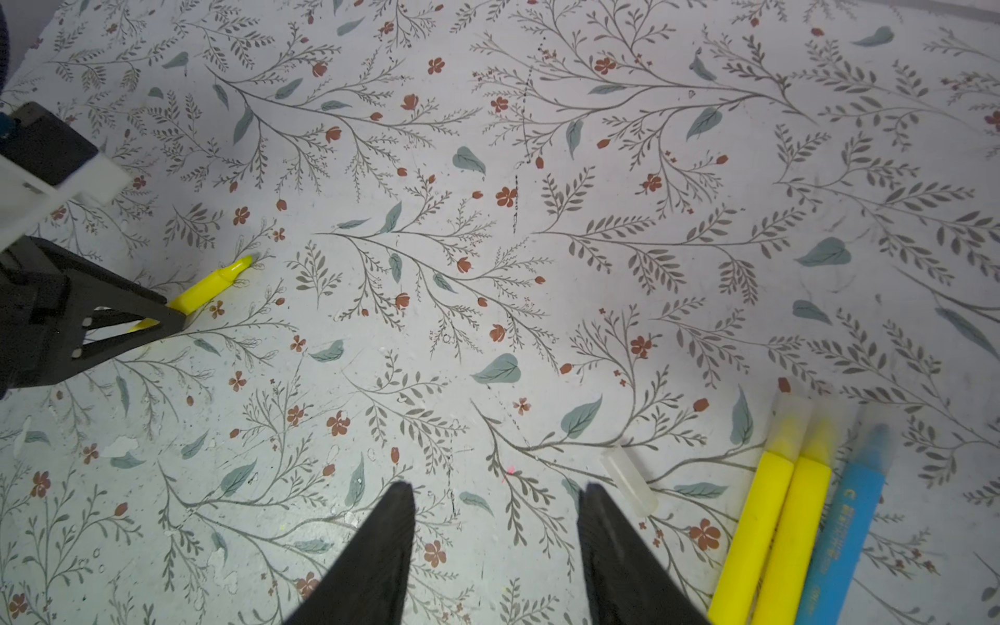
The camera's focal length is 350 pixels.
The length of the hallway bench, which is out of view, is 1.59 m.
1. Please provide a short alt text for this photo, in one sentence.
Robotic grippers are positioned over a floral-patterned surface with yellow and blue pens or markers on it.
2. Question for the scene: gripper goes 140 mm ahead in its facing direction — is the capped blue plastic pen seen at column 847, row 531 still beyond it? Answer yes or no.
no
3. By how much should the gripper move forward to bring its tips level with the flat table cover seen at column 541, row 303, in millimetres?
roughly 164 mm
4. need to line up on the capped blue plastic pen seen at column 847, row 531, how much each way
Give it in millimetres.
right 186 mm / down 95 mm
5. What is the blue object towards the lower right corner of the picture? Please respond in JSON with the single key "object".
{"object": "blue pen or marker with a translucent cap"}
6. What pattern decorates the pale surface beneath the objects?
Leafy branches and small reddish flowers
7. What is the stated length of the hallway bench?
The stated length of the hallway bench is 1.59 m.
